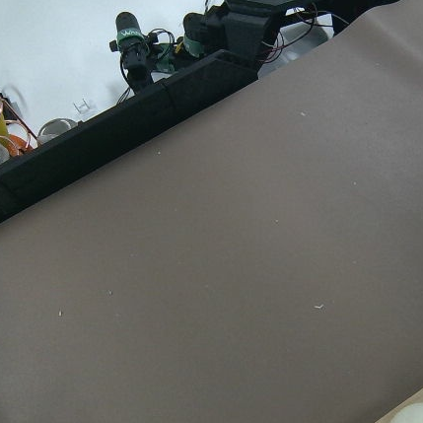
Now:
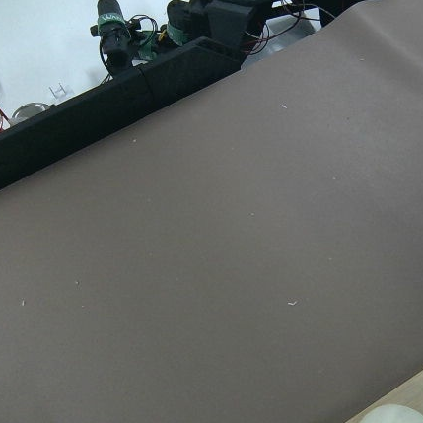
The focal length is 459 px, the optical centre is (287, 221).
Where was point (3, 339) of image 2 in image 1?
[43, 349]
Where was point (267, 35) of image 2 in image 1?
[282, 43]
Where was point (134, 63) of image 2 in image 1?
[154, 77]
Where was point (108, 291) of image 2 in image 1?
[141, 299]
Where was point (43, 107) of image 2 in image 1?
[69, 124]
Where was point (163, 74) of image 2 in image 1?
[184, 87]
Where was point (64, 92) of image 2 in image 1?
[87, 107]
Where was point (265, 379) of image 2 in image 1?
[296, 380]
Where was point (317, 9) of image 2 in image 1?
[329, 15]
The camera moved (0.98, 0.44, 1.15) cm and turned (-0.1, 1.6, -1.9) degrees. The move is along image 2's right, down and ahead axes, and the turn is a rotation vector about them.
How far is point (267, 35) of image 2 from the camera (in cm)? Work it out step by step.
Match in image 1: (282, 43)
Lens distortion: small
Corrected for the turn = (282, 43) rotated by (0.1, -1.6, 1.9) degrees = (275, 42)
Parallax in x = 275 − 267 = 8 px, too small to triangulate
Depth ≈ 62.6 cm
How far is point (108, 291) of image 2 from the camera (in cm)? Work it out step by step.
Match in image 1: (141, 299)
Lens distortion: small
Corrected for the turn = (141, 299) rotated by (0.1, -1.6, 1.9) degrees = (124, 294)
Parallax in x = 124 − 108 = 16 px
Pixels from centre = 124 − 287 = -163 px
Depth = (focal length × move right − pixels from centre × move ahead) ÷ parallax = (459 × 0.98 − (-163) × 1.15) ÷ 16 = (449.82 − (-187.45)) ÷ 16 = 637.27 ÷ 16 = 39.8 cm
